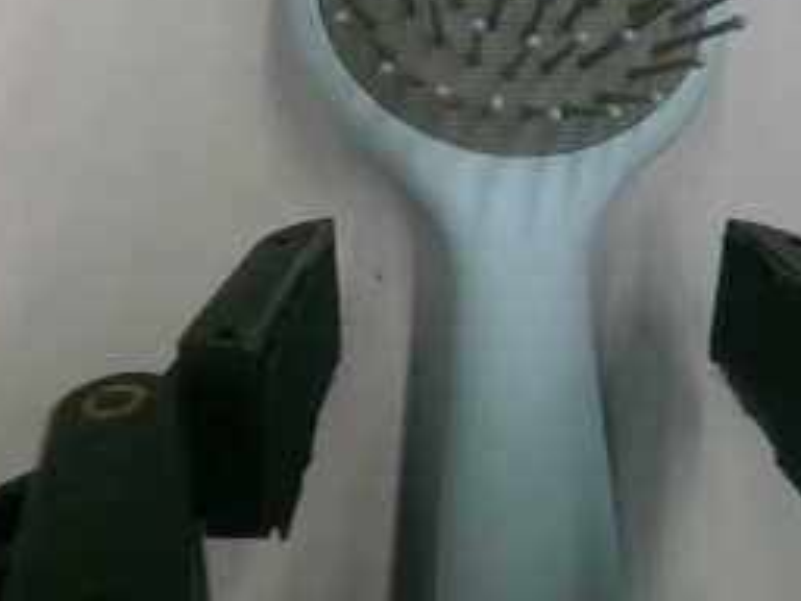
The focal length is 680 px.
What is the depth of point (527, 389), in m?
0.092
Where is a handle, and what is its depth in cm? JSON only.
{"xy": [527, 546], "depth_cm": 8.7}
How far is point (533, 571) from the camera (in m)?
0.086
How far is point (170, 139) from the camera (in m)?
0.119
